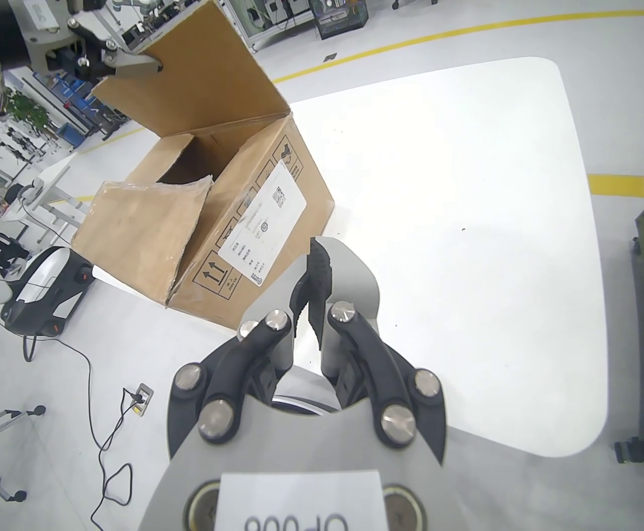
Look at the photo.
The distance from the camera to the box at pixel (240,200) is 237 millimetres.
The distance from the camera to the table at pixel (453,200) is 311 millimetres.
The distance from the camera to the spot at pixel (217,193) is 257 millimetres.
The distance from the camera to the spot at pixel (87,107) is 4172 millimetres.
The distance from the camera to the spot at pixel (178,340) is 1212 millimetres.
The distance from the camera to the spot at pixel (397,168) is 377 millimetres.
